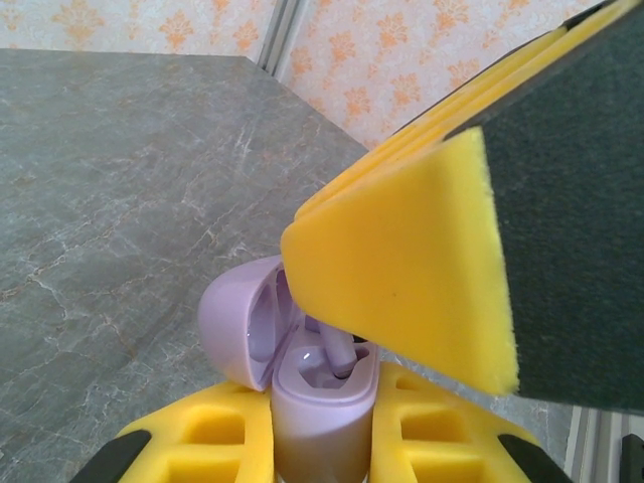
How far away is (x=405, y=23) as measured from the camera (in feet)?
1.999

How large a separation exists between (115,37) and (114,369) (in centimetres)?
48.3

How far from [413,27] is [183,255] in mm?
506

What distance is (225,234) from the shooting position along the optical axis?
0.374m

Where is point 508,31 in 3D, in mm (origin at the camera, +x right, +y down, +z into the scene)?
(260, -286, 532)

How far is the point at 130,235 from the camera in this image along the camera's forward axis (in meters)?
0.328

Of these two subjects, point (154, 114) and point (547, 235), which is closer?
point (547, 235)

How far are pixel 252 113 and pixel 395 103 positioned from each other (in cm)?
24.5

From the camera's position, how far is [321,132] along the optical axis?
62.4 centimetres

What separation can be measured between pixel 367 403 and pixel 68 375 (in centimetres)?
23.5

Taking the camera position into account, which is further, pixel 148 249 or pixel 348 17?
pixel 348 17

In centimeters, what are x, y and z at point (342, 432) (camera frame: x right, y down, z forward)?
(0.4, 3.3, 6.8)

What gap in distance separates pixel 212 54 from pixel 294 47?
15.8 cm

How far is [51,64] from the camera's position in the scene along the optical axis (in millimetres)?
462

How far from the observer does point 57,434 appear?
0.212 metres

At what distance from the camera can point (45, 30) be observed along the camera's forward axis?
1.542ft

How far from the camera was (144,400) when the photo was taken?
24.2cm

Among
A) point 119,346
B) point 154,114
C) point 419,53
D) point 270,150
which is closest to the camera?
point 119,346

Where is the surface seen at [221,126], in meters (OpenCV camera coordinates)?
(-0.124, -0.151, 0.514)

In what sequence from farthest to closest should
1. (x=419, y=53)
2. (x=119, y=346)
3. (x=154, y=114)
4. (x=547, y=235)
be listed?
(x=419, y=53)
(x=154, y=114)
(x=119, y=346)
(x=547, y=235)

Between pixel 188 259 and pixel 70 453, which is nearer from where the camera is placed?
pixel 70 453

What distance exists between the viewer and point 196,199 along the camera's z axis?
0.393 m

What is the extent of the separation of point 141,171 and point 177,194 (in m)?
0.044
